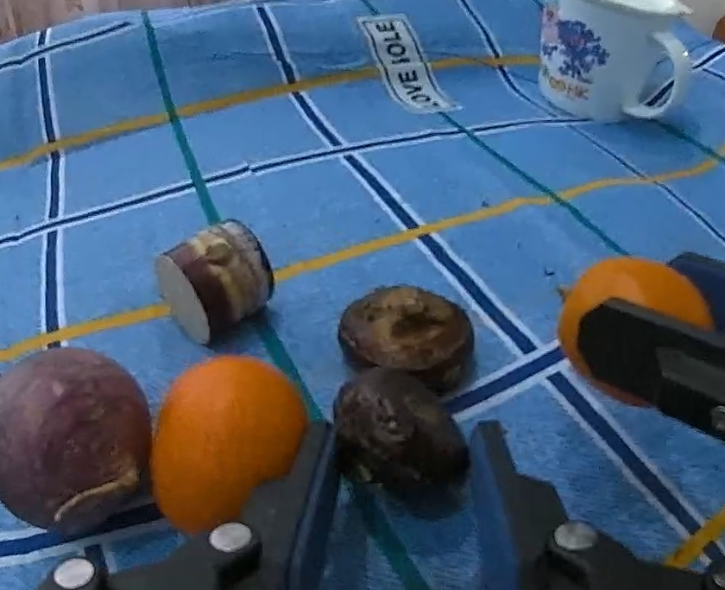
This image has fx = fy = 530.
Between pixel (577,262) and the dark wrinkled fruit at (400,437), the one that comes first in depth is the dark wrinkled fruit at (400,437).
Measured from the camera, pixel (79,15) is 51.3 inches away.
Of pixel (356,428) and pixel (589,174), the more distant from the viewpoint is pixel (589,174).
From the lens, pixel (283,430) is about 4.5 inches away.
As the crow flies, pixel (589,174) to the dark wrinkled fruit at (400,437) is 8.4 inches.
The real-world distance between pixel (668,502) and pixel (79,15) is approximately 70.4 inches.
In terms of distance to the camera, between pixel (668,502) and pixel (677,231) the larger belongs to pixel (677,231).
The distance of pixel (677,231) from pixel (356,428) is about 8.1 inches.
